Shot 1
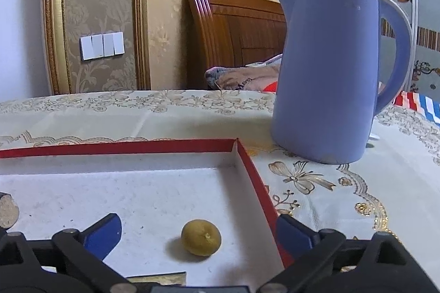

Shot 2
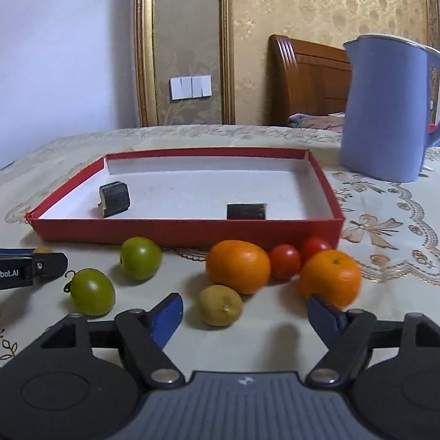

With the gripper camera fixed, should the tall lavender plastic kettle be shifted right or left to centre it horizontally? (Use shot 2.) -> Left.
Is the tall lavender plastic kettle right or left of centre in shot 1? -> Right.
